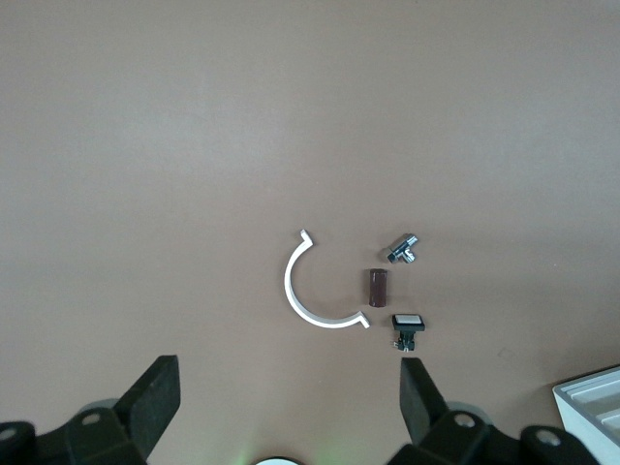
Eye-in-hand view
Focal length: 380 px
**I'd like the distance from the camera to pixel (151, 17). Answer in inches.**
23.6 in.

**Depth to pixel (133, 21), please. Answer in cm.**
60.2 cm.

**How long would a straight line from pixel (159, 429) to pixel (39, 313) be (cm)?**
72.1 cm.

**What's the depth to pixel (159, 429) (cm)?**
13.0 cm.

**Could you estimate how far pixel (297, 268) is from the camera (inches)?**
25.7 in.

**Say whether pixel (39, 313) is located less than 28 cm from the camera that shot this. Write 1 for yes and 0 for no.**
0

